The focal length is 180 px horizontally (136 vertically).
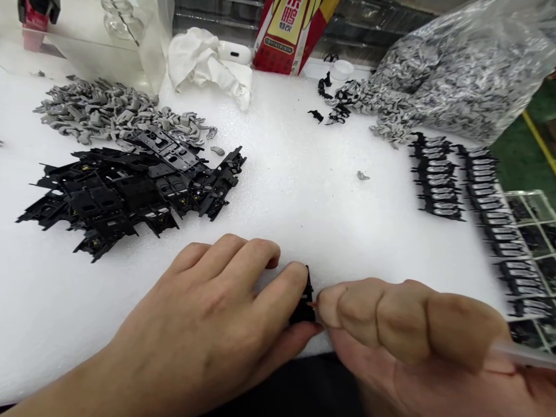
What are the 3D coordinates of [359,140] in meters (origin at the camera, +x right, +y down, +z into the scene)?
(0.094, -0.107, 0.242)

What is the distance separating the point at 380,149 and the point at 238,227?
21.3 cm

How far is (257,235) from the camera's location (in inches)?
6.71

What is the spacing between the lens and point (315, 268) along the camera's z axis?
0.590 ft

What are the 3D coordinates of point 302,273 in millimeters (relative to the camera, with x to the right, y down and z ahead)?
(16, 61, 135)

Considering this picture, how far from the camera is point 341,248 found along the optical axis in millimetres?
196

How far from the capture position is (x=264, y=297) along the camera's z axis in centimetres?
10.9

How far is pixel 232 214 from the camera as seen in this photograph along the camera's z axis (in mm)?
168

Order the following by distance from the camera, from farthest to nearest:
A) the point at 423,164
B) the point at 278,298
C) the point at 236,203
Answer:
the point at 423,164, the point at 236,203, the point at 278,298

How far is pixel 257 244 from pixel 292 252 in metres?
0.065

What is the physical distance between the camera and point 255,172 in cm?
18.5

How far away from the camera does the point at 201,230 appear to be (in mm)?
154

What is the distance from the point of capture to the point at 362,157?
0.775 ft

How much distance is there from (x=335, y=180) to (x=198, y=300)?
0.191m

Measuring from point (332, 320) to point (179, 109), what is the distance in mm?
275

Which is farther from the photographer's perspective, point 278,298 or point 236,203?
point 236,203

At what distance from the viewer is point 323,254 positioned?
7.41 inches

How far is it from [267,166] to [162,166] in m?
0.101

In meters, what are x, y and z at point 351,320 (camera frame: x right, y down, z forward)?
(0.043, 0.091, 0.121)

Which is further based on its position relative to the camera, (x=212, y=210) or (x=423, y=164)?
(x=423, y=164)

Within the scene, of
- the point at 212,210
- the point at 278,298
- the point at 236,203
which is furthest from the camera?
the point at 236,203

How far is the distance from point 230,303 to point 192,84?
0.264 meters
